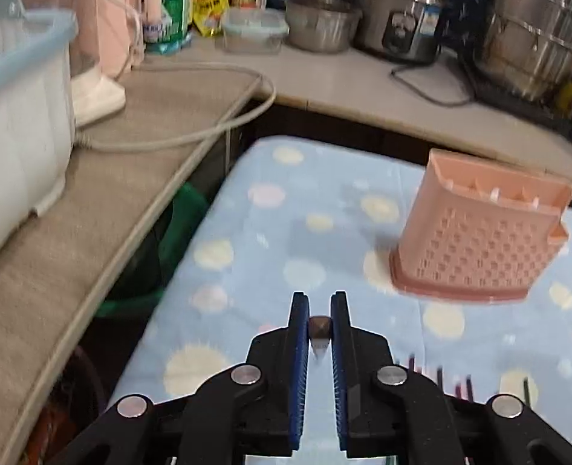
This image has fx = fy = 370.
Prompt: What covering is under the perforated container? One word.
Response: Tablecloth

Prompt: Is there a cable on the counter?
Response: Yes, there is.

Prompt: I'd like the distance from the camera to the pink perforated plastic utensil holder at <485, 231>. Answer in centimeters. No need to be exact.
Response: 32 cm

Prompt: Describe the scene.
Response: A black two-fingered gripper is over a light blue surface with pale polka dots, where a pink perforated container stands on the right. Counters run along the left and back, holding metal pots or appliances, a clear tub and a loose cable. A large whitish container sits at the left edge.

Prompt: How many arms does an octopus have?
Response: Eight arms

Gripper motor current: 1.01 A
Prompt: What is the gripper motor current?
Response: The gripper motor current is 1.01 A.

